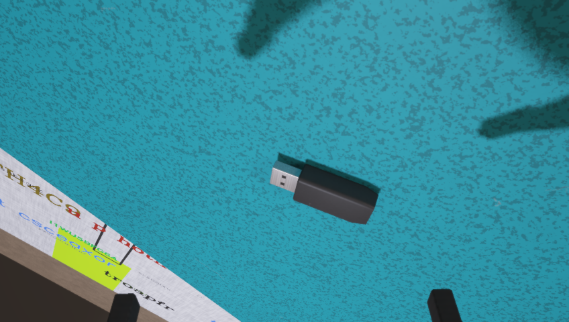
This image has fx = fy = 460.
Operator: Measure how far the USB stick at (326, 192) is from the gripper's fingertips. A rough figure will do. Reply in plain English.
Robot: The distance from the fingertips to the USB stick at (326, 192) is 7 cm.
Operator: Sideways distance, fingertips to the point at (455, 5)? A rough figure will do. Reply in plain English.
Robot: Relative to the jaws, the side-to-side position of the point at (455, 5) is 5 cm right.
Operator: Which one is closer to the fingertips here, the point at (160, 155) or the point at (193, 277)? Reply in plain English.
Robot: The fingertips lie closer to one of the point at (160, 155) and the point at (193, 277): the point at (160, 155).
Operator: Determine the axial distance between the fingertips and the point at (455, 5). A rough figure will do. Reply in plain English.
Robot: Along the gripper's pointing direction, the point at (455, 5) lies ahead of the fingertips by 5 cm.
